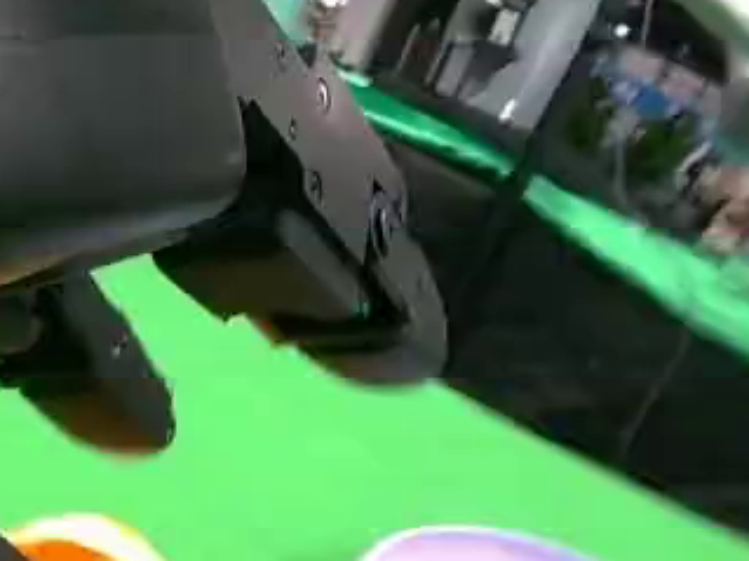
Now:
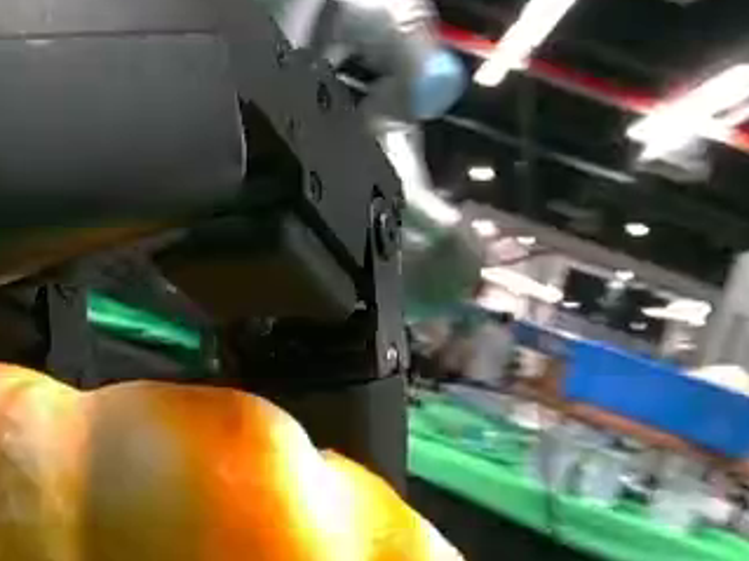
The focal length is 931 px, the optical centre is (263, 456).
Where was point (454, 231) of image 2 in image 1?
out of view
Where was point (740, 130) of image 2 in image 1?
out of view
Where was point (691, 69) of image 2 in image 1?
out of view
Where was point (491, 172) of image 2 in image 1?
out of view
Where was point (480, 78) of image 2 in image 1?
out of view
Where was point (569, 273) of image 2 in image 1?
out of view
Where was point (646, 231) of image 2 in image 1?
out of view
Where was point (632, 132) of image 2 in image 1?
out of view
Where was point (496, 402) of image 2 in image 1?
out of view
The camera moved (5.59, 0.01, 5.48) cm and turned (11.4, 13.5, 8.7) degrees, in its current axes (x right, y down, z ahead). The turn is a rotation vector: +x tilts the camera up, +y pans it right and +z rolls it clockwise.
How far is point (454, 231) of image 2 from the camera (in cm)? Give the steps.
In image 1: out of view, so can't triangulate
Depth: about 161.1 cm
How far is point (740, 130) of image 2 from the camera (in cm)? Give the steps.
In image 1: out of view, so can't triangulate
Depth: about 541.3 cm
